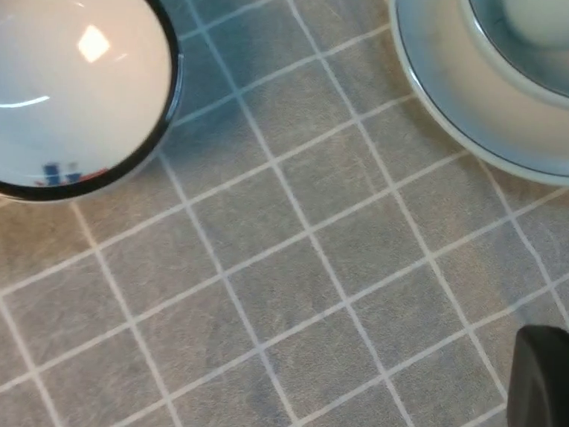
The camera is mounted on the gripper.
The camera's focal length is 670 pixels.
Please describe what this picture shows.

The picture shows a grey surface with a grid of pale lines, on which a white bowl with a black rim and some round, pale dishware are partly visible, along with a dark object at the lower right edge.

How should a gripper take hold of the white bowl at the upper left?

Gently, by its rim.

Is distance camera to the point at (42, 64) smaller than 200 mm? Format: JSON

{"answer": false}

Can you tell how far the spot at (358, 67) is from the camera? In millimeters, please. Format: JSON

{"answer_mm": 348}

